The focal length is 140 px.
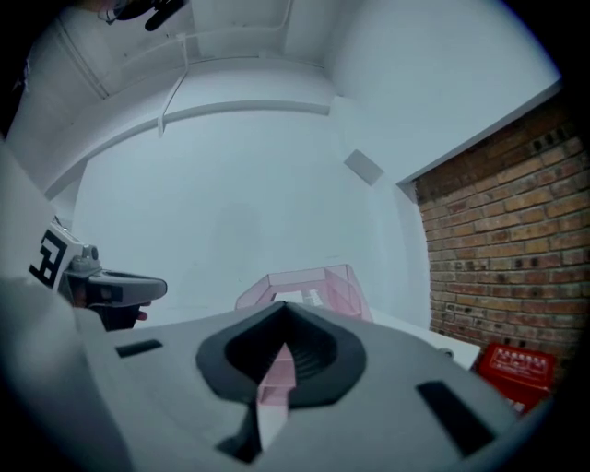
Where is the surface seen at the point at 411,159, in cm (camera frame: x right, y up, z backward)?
(59.1, 37.3, -50.1)

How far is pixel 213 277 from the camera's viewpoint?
0.574m

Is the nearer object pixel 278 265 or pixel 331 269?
pixel 331 269

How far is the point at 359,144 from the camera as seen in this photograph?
0.651 m

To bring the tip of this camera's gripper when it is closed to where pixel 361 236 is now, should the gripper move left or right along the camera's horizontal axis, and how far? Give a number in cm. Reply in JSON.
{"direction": "right", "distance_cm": 40.2}

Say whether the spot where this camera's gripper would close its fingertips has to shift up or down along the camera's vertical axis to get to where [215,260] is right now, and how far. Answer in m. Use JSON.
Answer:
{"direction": "down", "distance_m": 0.064}

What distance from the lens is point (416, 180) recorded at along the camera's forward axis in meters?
0.620

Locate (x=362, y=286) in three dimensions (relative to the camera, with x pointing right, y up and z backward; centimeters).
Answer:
(39.2, -28.1, -68.3)

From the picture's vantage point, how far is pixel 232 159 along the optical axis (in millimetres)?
670

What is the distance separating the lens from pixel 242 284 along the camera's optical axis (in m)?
0.591

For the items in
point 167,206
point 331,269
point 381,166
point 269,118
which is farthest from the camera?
point 269,118

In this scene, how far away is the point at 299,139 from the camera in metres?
0.757

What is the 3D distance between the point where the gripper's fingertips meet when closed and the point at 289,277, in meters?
0.417

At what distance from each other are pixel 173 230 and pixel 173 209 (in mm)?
112

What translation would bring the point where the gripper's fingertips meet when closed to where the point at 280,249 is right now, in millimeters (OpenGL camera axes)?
(-42, -15, -536)

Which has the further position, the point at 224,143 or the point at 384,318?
the point at 224,143

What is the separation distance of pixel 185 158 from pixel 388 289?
1.405 meters

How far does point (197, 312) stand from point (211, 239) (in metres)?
0.359

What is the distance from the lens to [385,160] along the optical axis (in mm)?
642

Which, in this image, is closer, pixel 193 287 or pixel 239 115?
pixel 193 287

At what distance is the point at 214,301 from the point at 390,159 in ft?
3.830

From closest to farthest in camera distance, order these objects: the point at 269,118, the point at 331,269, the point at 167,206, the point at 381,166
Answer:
the point at 331,269 → the point at 167,206 → the point at 381,166 → the point at 269,118

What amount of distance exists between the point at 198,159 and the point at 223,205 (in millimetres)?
342

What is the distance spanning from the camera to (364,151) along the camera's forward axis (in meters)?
0.648

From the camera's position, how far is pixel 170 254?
21.61 inches

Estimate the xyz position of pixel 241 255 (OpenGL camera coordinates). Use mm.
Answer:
(-226, -96, -610)

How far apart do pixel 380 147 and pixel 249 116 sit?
2.781ft
